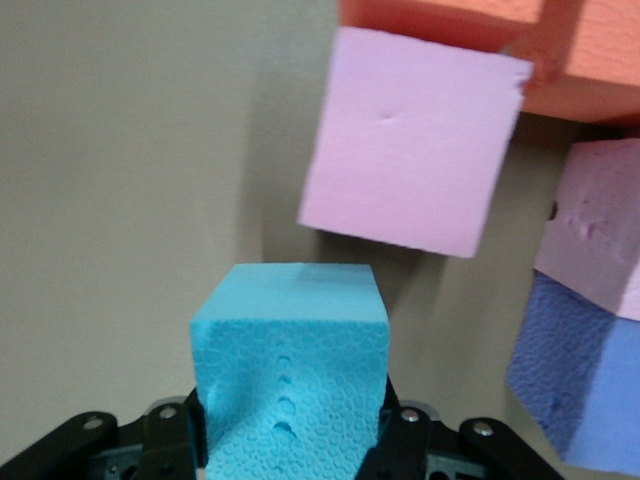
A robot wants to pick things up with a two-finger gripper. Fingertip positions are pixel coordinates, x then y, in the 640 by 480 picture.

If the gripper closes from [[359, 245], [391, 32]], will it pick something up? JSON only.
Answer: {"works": false, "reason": "blocked"}

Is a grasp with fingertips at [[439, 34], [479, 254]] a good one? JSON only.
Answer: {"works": false, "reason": "blocked"}

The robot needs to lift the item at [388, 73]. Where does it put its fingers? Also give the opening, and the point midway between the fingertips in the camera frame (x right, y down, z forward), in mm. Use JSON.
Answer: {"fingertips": [[295, 127], [499, 171]], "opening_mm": 81, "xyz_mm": [29, -37, 150]}

